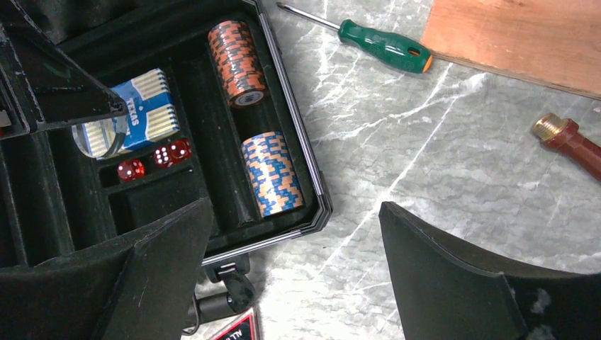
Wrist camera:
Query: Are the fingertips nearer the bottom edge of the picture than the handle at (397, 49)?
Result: yes
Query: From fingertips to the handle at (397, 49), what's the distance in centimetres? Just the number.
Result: 18.9
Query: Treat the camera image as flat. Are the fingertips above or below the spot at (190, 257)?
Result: above
